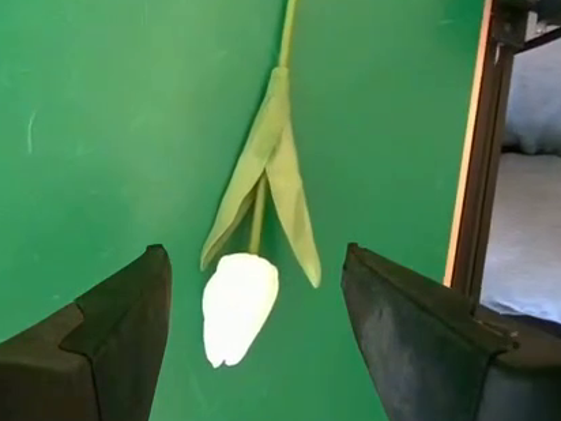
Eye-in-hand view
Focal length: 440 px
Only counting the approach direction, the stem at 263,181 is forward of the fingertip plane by 9.1 cm.
